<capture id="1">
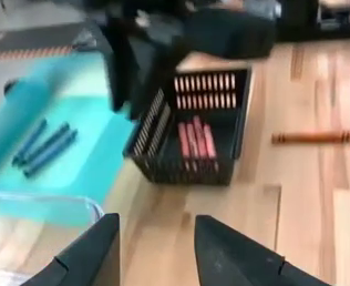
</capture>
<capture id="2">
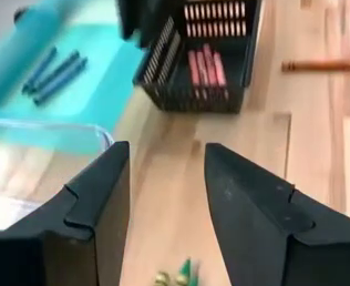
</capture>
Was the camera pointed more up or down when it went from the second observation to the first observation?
Up
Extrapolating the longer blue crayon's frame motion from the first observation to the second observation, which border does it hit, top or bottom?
Top
